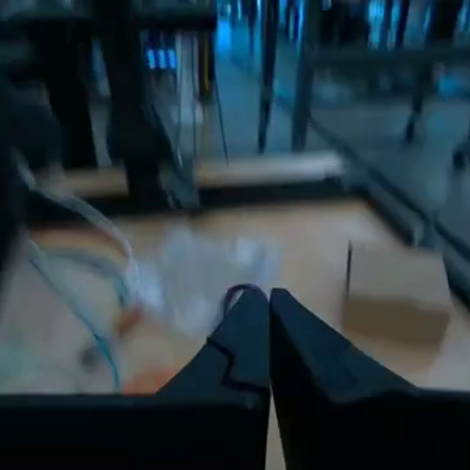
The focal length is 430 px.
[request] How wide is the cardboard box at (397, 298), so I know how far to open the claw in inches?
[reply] Probably around 4.1 in.
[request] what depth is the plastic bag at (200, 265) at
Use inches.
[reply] That's 22.1 in.
